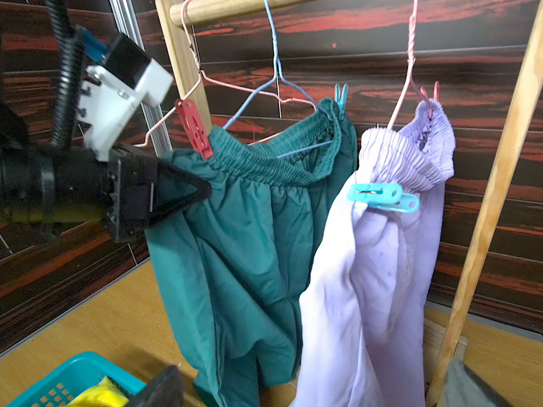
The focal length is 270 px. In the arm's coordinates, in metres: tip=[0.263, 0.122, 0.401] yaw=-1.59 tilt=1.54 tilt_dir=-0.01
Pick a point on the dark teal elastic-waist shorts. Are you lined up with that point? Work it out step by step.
Dark teal elastic-waist shorts: at (242, 244)
Going straight down, the gripper lands: below the picture
Gap right in the picture ≈ -0.086 m
Gap up in the picture ≈ 0.219 m
Picture right, in the arm's axes = (cos(yaw), sin(yaw)) = (cos(-1.59), sin(-1.59)) = (-0.019, -1.000)
Picture up, in the arm's axes = (-sin(yaw), cos(yaw)) = (1.000, -0.019)
Move = gap right · picture right + gap up · picture up = -0.086 · (-0.019, -1.000) + 0.219 · (1.000, -0.019) = (0.221, 0.082) m
New position = tip + move = (0.263, 0.122) + (0.221, 0.082) = (0.484, 0.204) m
Length of the move = √(0.221² + 0.082²) = 0.236 m
Lined up (within 0.02 m)? 0.236 ≥ 0.02, so no
